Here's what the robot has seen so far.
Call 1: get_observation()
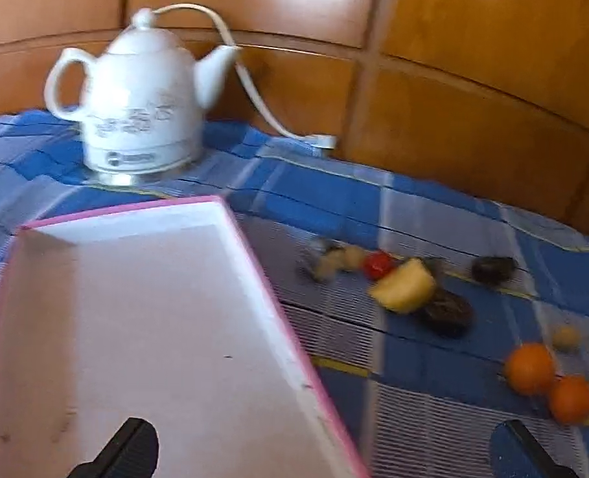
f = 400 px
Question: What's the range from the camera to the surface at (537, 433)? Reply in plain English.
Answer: Somewhere near 22.1 cm.

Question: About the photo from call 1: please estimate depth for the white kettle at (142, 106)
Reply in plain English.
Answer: Close to 38.5 cm.

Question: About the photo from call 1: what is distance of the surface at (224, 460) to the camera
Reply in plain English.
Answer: 18.3 cm or so.

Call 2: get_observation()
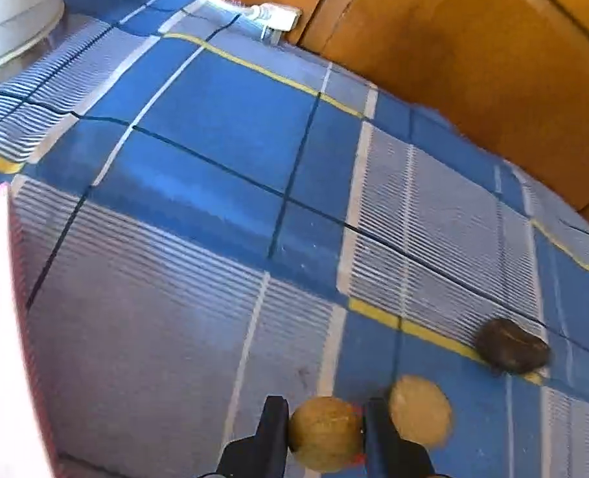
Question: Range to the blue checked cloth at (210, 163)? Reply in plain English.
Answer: Roughly 20.8 cm.

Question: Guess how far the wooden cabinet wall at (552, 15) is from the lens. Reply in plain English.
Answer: The depth is 25.2 cm.

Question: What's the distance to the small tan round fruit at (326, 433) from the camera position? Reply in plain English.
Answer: Somewhere near 9.8 cm.

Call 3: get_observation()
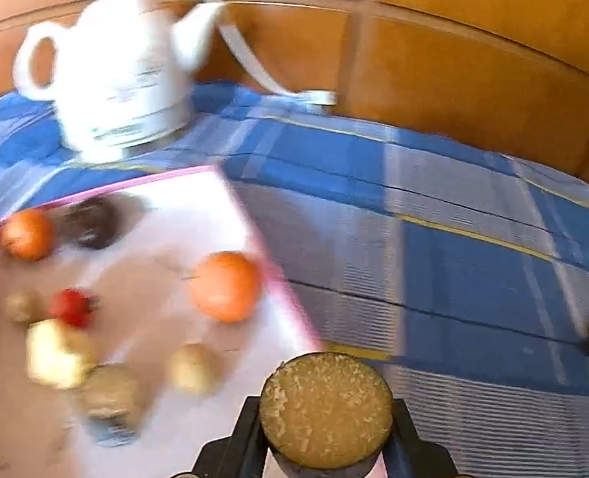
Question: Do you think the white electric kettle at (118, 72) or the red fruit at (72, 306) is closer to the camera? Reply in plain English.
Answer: Pretty sure it's the red fruit.

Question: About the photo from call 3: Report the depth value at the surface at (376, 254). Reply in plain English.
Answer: 30.3 cm.

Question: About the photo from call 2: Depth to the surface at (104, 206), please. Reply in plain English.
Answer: I'd say 17.1 cm.

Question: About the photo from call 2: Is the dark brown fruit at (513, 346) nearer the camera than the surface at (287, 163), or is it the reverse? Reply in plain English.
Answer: Closer: the dark brown fruit at (513, 346)

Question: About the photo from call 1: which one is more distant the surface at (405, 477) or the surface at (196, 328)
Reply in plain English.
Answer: The surface at (196, 328) sits farther back.

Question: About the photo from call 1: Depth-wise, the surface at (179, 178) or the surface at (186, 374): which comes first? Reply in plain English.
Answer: The surface at (186, 374) is nearer the lens.

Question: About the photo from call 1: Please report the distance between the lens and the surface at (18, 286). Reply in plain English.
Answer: Roughly 25.8 cm.

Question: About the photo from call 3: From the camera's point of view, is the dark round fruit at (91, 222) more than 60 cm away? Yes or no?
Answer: No

